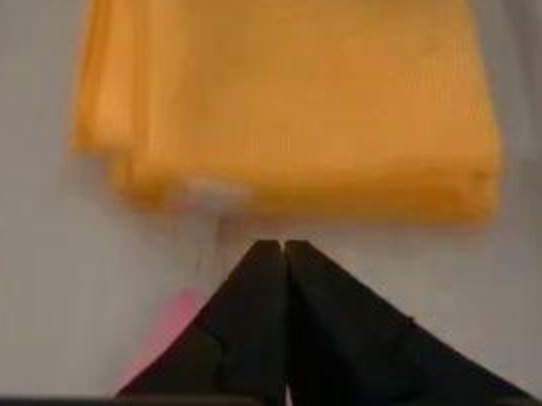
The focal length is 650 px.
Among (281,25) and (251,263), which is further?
(281,25)

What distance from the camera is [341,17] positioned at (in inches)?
9.54

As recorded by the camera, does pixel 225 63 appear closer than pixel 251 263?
No

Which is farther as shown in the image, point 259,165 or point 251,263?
point 259,165

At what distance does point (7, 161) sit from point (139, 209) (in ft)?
0.17

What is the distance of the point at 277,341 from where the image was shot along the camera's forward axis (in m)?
0.07

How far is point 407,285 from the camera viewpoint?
0.24 m

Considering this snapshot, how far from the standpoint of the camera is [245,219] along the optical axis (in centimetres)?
23.7

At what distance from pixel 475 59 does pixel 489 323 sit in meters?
0.10

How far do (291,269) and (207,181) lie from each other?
12.4cm

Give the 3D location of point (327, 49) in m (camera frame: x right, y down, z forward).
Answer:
(0.020, -0.056, 0.236)

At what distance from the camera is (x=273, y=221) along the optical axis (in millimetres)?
239

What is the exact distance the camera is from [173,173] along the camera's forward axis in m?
0.21

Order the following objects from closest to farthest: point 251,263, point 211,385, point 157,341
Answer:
1. point 211,385
2. point 251,263
3. point 157,341

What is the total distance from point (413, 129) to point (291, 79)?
4.6 centimetres

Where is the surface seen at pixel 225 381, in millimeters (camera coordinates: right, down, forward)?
(-4, 17, 62)

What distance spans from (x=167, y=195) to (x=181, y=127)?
0.02m

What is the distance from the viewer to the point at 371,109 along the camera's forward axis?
22.8 centimetres

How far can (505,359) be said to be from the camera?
235mm

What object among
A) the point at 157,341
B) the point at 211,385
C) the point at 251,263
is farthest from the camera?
the point at 157,341

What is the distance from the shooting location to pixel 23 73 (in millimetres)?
242

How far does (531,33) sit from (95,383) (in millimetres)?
238

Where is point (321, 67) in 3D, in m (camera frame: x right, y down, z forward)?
(0.018, -0.049, 0.233)
